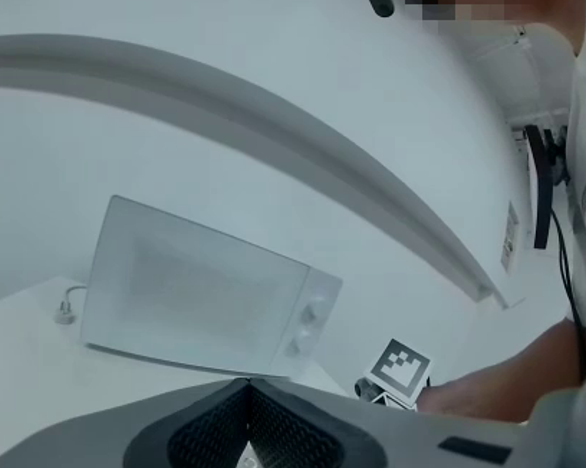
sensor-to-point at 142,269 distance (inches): 11
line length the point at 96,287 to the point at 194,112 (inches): 27
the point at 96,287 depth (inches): 9
